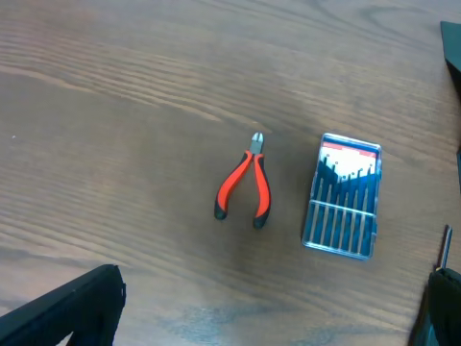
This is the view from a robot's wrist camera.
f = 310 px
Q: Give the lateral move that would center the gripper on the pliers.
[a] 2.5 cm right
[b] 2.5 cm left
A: b
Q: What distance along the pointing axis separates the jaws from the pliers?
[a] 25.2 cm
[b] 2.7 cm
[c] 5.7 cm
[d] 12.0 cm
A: a
